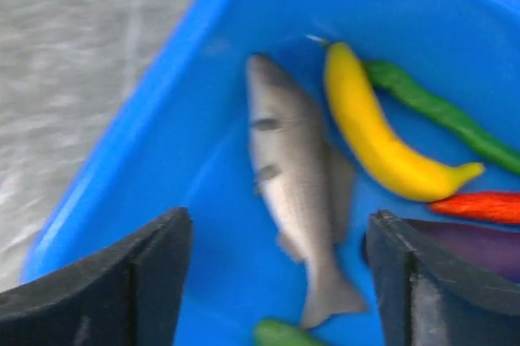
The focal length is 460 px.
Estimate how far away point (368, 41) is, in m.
0.375
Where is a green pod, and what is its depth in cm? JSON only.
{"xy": [285, 343], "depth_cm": 32.1}
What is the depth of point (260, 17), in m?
0.329
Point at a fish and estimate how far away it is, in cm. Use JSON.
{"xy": [304, 173], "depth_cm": 34.2}
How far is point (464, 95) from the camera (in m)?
0.376
